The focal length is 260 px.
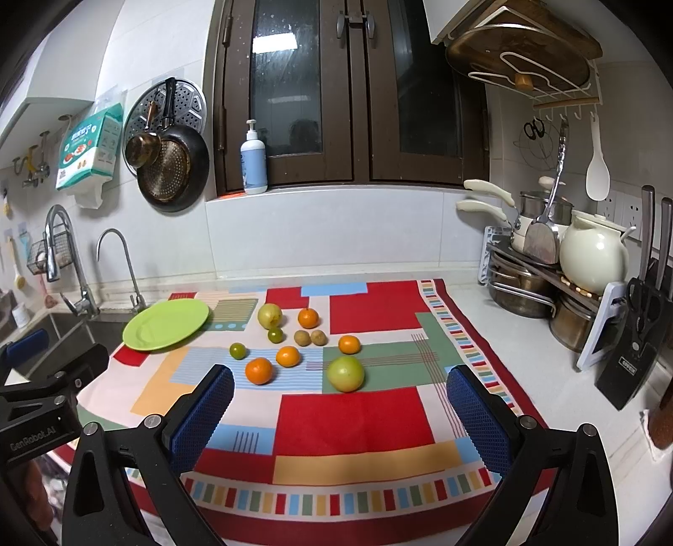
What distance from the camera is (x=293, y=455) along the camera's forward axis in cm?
24.6

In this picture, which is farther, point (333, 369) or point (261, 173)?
point (261, 173)

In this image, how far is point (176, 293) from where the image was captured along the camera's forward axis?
0.620 meters

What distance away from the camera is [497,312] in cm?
51.9

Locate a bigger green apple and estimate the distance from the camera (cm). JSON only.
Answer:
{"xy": [346, 374], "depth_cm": 32.7}

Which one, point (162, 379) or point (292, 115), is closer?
point (162, 379)

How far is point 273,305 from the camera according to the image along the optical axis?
0.490 metres

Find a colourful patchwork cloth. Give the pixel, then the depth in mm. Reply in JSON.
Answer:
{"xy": [353, 420], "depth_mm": 295}

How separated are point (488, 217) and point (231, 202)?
0.669m

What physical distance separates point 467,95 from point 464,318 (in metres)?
0.621

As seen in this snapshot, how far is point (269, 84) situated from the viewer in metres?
0.507

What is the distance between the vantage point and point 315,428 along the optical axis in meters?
0.283

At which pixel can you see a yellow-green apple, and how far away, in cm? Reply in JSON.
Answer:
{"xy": [270, 316], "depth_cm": 47.3}

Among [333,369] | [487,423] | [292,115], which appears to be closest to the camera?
[487,423]

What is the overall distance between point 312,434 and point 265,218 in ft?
1.592

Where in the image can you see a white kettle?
[592, 255]

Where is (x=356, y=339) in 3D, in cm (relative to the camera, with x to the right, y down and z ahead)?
(2.7, 8.3, 41.7)

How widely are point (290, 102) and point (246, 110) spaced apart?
0.116 m

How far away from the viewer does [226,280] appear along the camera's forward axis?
0.631 m

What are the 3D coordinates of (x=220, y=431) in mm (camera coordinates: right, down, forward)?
(-152, 181, 267)

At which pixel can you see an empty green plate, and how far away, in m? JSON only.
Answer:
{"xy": [166, 324], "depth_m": 0.489}

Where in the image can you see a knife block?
[635, 361]

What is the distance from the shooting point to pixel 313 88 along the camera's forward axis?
1.709 feet
